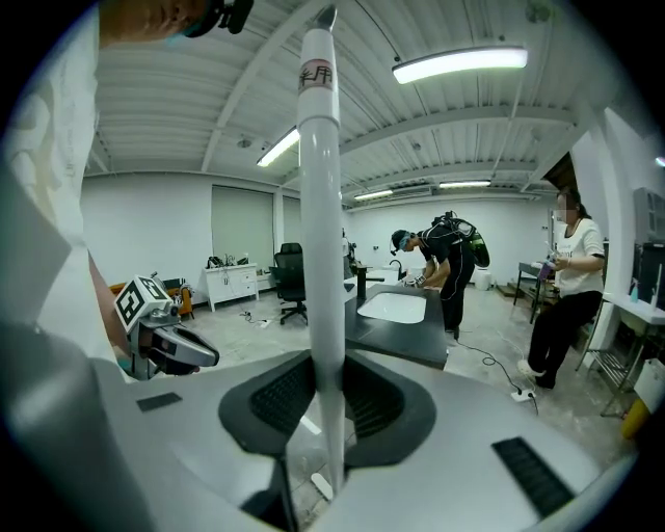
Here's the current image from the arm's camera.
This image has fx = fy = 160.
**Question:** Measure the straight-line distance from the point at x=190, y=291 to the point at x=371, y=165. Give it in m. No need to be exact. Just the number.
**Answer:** 4.3

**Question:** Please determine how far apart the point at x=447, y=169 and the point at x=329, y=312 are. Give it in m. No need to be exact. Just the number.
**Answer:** 4.2

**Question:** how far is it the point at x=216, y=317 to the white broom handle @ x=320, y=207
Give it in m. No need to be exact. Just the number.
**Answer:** 2.9

